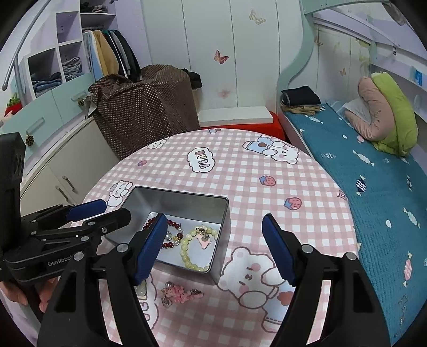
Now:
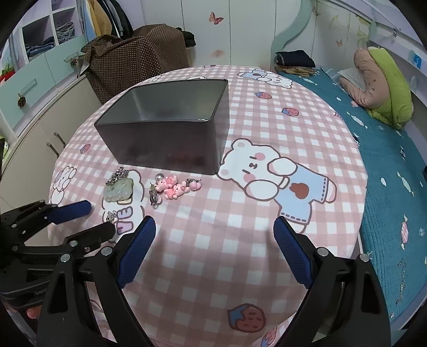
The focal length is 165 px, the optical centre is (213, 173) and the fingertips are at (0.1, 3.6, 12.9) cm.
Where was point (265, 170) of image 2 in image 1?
[258, 281]
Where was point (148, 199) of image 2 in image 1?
[160, 299]
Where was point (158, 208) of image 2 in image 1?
[169, 307]
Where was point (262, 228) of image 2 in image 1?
[249, 328]
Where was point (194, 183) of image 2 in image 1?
[197, 295]
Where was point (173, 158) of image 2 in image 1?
[180, 268]
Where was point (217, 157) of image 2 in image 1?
[218, 268]
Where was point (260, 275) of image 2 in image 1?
out of view
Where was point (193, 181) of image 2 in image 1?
[197, 293]
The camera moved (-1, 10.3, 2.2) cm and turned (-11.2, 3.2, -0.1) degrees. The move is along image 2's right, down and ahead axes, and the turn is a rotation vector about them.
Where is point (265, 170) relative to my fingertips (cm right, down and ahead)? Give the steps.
Match in image 1: (258, 281)
Lens distortion: too large to triangulate
Depth ≈ 17.3 cm
Right of the camera = (x - centre x) · depth / focal length = (265 - 213) · 17.3 / 165 = 5.5 cm
Down from the camera = (y - centre y) · depth / focal length = (170 - 173) · 17.3 / 165 = -0.3 cm
Offset = (right, down, depth) - fingertips = (5.5, -0.3, 17.3) - (0.1, 3.6, 12.9) = (5.4, -3.9, 4.4) cm
Between the fingers? no
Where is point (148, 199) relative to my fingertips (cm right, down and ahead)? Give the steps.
Match in image 1: (160, 299)
Lens distortion: too large to triangulate
Depth ≈ 16.4 cm
Right of the camera ≈ -6.9 cm
Down from the camera ≈ 2.7 cm
Offset = (right, down, depth) - fingertips = (-6.9, 2.7, 16.4) - (0.1, 3.6, 12.9) = (-7.0, -0.9, 3.5) cm
Between the fingers? no
